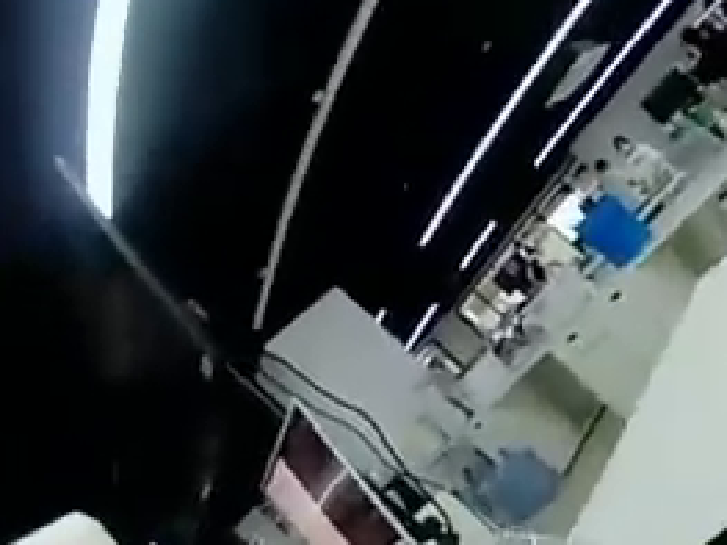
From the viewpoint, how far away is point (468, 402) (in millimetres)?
3925

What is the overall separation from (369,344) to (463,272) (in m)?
1.534

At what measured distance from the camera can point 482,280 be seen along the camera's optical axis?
19.059ft

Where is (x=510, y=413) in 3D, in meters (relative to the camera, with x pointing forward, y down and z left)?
(3.736, 0.948, -0.979)

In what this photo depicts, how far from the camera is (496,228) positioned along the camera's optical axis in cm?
594.0

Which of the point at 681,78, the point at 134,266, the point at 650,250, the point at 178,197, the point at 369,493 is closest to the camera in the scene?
the point at 134,266

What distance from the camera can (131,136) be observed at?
2.609 metres

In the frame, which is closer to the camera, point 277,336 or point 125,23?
point 125,23

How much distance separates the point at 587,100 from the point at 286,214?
3325mm

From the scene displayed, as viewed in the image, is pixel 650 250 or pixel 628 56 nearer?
pixel 650 250

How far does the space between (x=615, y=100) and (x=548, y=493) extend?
3.851 metres

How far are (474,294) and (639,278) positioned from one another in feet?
10.755

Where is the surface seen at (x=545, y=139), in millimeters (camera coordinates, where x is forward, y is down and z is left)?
(5679, -1411, -1786)

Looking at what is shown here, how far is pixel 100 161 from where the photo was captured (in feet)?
6.784

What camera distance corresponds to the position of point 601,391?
2914 millimetres

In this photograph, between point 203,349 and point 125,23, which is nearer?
point 203,349

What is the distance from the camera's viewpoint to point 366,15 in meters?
2.912

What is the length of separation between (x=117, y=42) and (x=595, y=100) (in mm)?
4902

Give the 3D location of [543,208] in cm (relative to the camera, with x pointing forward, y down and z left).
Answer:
(561.3, -66.8, -175.8)

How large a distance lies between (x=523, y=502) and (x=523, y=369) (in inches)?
33.80

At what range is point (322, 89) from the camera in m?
3.276

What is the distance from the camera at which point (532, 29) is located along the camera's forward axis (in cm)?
434.1

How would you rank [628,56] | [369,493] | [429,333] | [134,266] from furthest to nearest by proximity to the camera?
[429,333]
[628,56]
[369,493]
[134,266]
